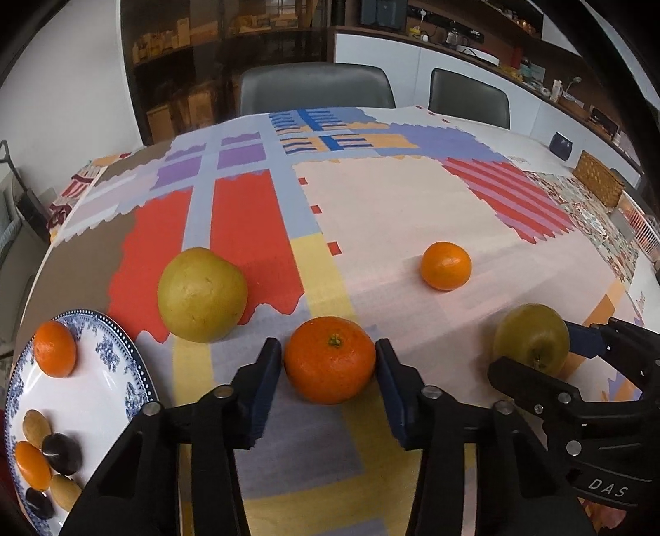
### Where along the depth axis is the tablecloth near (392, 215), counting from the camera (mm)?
About 205 mm from the camera.

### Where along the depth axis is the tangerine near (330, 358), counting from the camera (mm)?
About 96 mm from the camera.

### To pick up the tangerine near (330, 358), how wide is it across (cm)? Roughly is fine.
It's about 4 cm across.

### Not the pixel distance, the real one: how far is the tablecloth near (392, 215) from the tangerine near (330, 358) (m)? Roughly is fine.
It's about 0.15 m.

